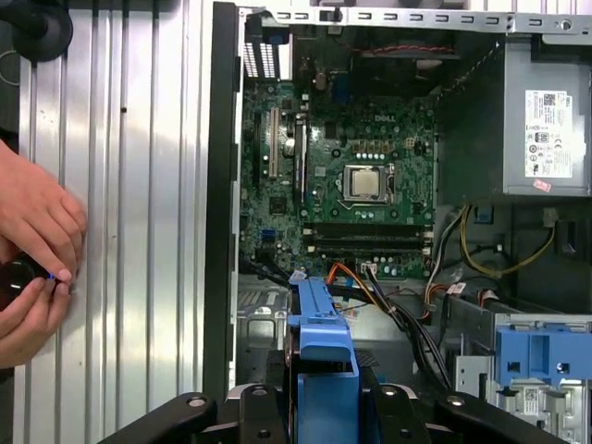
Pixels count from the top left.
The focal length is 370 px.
**How far apart, point to point, are the spot at pixel (470, 160) and the spot at pixel (487, 209)? Answer in cm. No need to be exact.**
about 12 cm

**Of the two, the spot at pixel (487, 209) and the spot at pixel (562, 216), which one is farther back?**
the spot at pixel (487, 209)

**The spot at pixel (325, 44) — depth? Answer in cm. No need to be exact.**
about 36 cm

